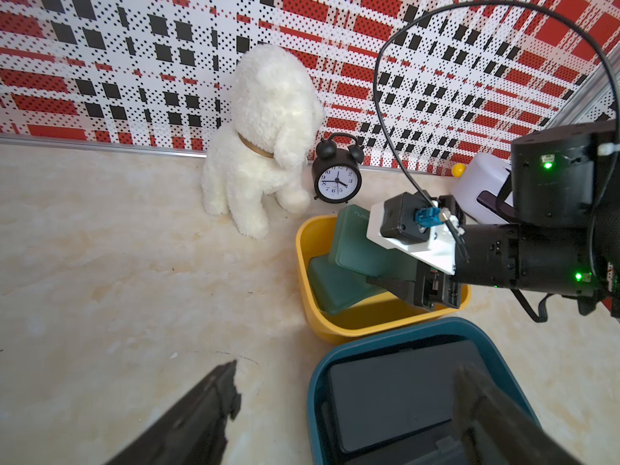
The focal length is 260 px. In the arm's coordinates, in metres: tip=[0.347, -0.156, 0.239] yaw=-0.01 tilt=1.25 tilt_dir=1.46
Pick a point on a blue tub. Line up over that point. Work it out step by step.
Blue tub: at (448, 330)
Spot straight below the gripper: (272, 452)
Offset right in the image ≈ 0.193 m
Offset up in the image ≈ 0.114 m
Image right, in the arm's axes = (cos(yaw), sin(yaw)) = (cos(-0.01), sin(-0.01)) = (1.000, -0.010)
Image up, in the arm's axes = (-sin(yaw), cos(yaw)) = (0.010, 1.000)
Move = offset right * image right + offset up * image up = 0.193 * (1.000, -0.010) + 0.114 * (0.010, 1.000) = (0.194, 0.112) m
Goal = tip + move = (0.347, -0.156) + (0.194, 0.112) = (0.541, -0.044) m
Length of the move = sqrt(0.194^2 + 0.112^2) = 0.224 m
Lined up before moving (within 0.02 m)? 0.224 >= 0.02, so no
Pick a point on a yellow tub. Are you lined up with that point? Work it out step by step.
Yellow tub: at (336, 330)
Spot straight below the gripper: (272, 452)
Offset right in the image ≈ 0.043 m
Offset up in the image ≈ 0.089 m
Image right, in the arm's axes = (cos(yaw), sin(yaw)) = (cos(-0.01), sin(-0.01)) = (1.000, -0.010)
Image up, in the arm's axes = (-sin(yaw), cos(yaw)) = (0.010, 1.000)
Move = offset right * image right + offset up * image up = 0.043 * (1.000, -0.010) + 0.089 * (0.010, 1.000) = (0.044, 0.089) m
Goal = tip + move = (0.347, -0.156) + (0.044, 0.089) = (0.391, -0.067) m
Length of the move = sqrt(0.044^2 + 0.089^2) = 0.099 m
Lined up (within 0.02 m)? 0.099 >= 0.02, so no
